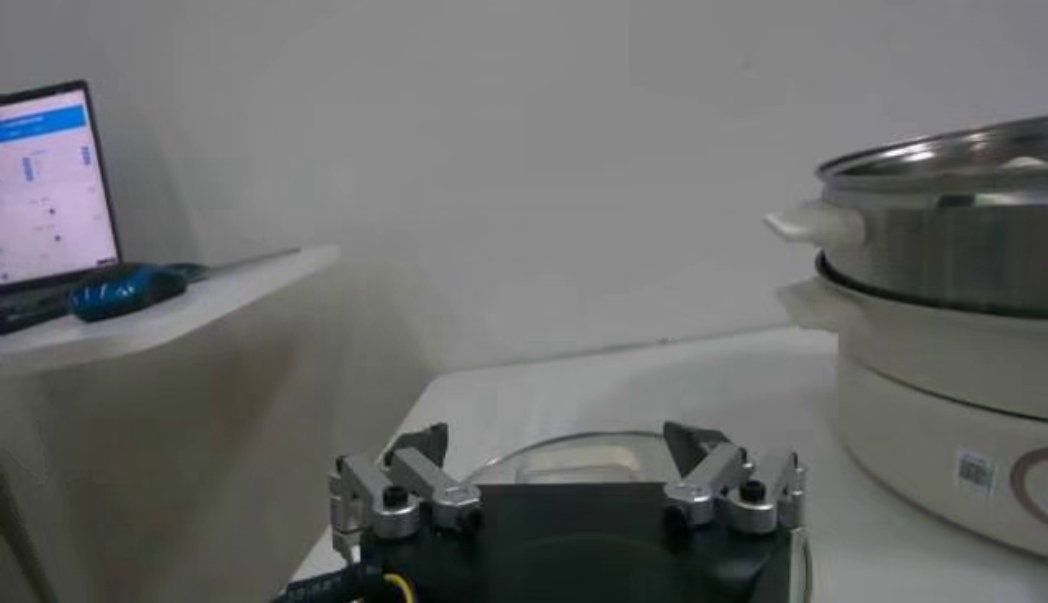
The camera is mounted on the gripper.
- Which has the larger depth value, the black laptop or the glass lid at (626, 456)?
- the black laptop
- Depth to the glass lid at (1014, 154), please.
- 43.6 centimeters
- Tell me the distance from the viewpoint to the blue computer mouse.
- 42.1 centimeters
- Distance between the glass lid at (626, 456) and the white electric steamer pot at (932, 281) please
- 20.5 centimeters
